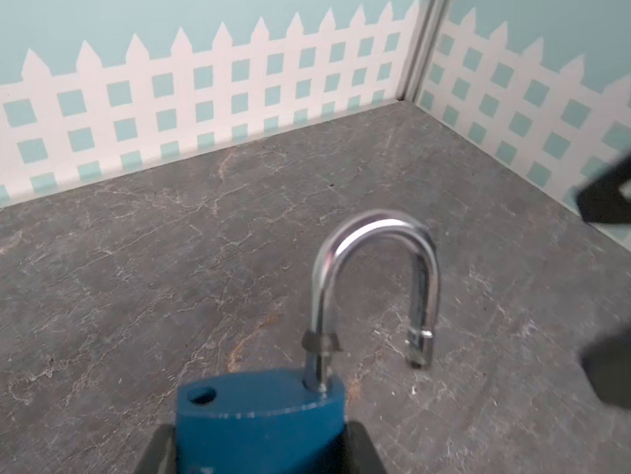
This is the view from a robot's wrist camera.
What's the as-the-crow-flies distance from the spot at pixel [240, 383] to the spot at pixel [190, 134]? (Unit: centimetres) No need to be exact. 57 centimetres
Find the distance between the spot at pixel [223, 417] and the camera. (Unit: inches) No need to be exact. 3 inches
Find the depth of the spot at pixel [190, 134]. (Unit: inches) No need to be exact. 24 inches
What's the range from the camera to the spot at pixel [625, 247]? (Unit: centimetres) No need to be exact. 61 centimetres
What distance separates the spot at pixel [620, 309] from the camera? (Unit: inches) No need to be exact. 20 inches
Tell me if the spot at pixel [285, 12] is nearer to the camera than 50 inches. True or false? True
